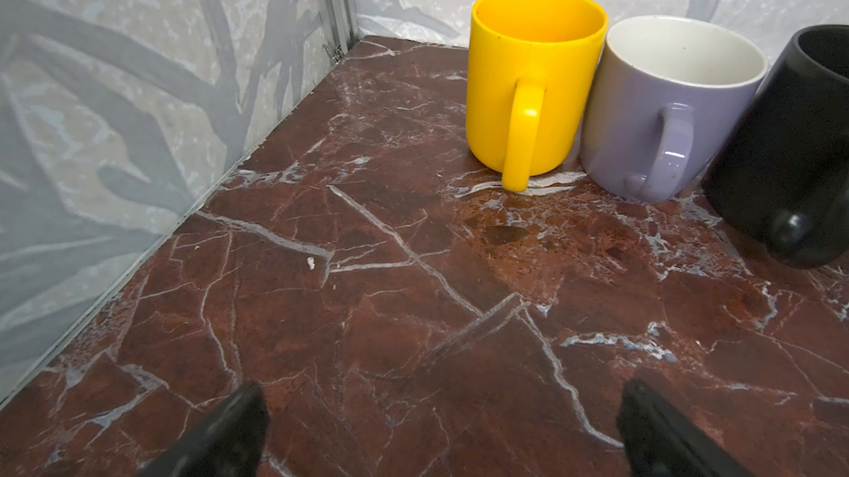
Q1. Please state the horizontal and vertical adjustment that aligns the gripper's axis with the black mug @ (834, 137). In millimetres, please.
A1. 192 millimetres to the right and 33 millimetres up

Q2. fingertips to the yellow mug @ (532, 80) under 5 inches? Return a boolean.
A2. False

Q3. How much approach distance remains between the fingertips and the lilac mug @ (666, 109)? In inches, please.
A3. 5.1 inches

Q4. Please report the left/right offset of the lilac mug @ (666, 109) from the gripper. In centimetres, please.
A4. 12.1 centimetres to the right

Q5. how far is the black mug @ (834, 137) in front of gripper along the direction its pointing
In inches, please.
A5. 4.1 inches

